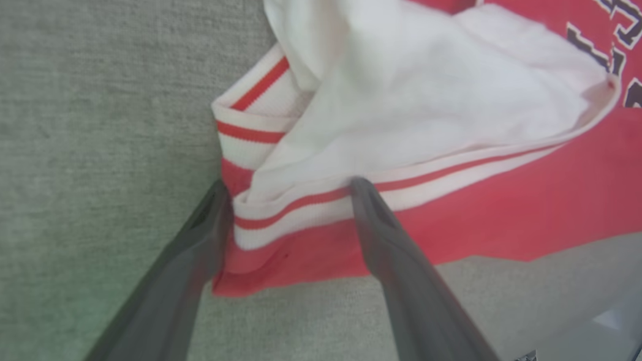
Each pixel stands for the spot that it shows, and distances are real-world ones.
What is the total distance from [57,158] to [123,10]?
44 millimetres

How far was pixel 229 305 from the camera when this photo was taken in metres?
0.108

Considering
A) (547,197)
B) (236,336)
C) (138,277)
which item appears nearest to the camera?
(138,277)

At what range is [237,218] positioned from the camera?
95 mm

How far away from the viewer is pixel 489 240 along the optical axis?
6.43 inches

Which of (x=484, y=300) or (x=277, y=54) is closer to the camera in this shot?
(x=277, y=54)

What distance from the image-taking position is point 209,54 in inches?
3.42

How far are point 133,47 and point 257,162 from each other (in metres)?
0.048

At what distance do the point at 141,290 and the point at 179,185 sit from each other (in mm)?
36

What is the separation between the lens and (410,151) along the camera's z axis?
0.118m

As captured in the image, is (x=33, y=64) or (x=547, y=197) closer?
(x=33, y=64)

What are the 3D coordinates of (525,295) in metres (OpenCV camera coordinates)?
(0.128, 0.073, 0.198)

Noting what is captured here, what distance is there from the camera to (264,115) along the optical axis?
9.5 centimetres

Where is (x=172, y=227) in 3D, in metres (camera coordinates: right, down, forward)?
(-0.047, 0.015, 0.093)

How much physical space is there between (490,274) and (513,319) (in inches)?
1.97

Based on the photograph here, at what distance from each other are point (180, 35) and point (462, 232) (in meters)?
0.144

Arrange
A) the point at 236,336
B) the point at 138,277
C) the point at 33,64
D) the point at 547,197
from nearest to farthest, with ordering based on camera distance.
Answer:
the point at 33,64 → the point at 138,277 → the point at 236,336 → the point at 547,197

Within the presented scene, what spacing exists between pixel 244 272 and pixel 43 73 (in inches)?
3.23

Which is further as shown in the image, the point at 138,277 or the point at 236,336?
the point at 236,336

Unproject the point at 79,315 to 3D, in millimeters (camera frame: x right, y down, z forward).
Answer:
(-73, 41, 87)

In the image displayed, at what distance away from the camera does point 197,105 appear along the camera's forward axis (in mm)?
88

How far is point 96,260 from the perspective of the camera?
0.281 feet

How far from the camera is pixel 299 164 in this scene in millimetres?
99
